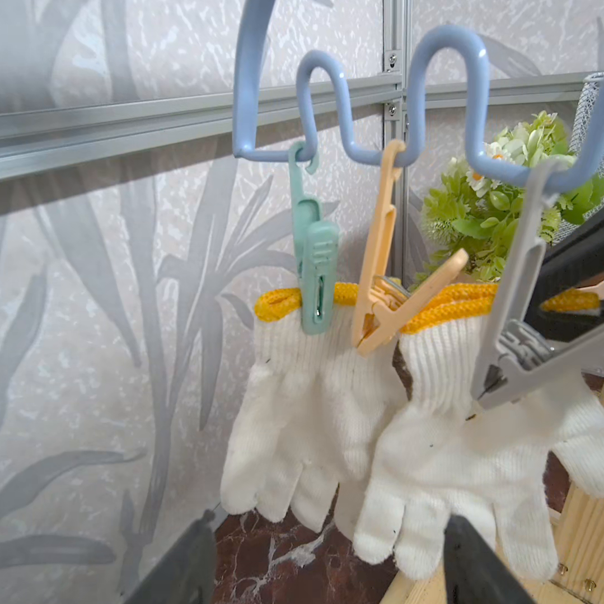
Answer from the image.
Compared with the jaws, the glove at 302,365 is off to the left.
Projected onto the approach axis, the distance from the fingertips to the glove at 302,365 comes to 10.8 centimeters.
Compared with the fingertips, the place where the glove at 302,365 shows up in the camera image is higher.
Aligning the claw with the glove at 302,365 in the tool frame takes 1.4 centimeters left and 2.2 centimeters down.
